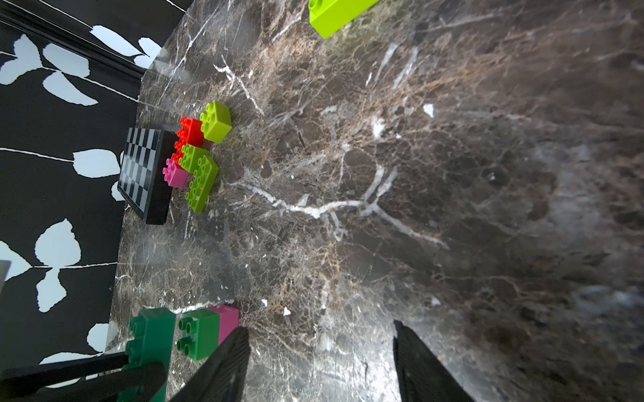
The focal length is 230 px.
Operator: I need to line up with the green toy block at 215,119. How far sideways (m)? Use signs: + is right.
Robot: -0.121
Operator: You're trying to reach the pink block at 175,173. Move left or right?
Robot: left
Operator: Project the fingertip-to-pink block at 175,173 vector onto the approach axis: how long is it (m)?
Robot: 0.249
Operator: Ignoring left-right and up-down, how far ahead of the fingers along the approach axis is the green toy block at 215,119 (m)?
Robot: 0.209
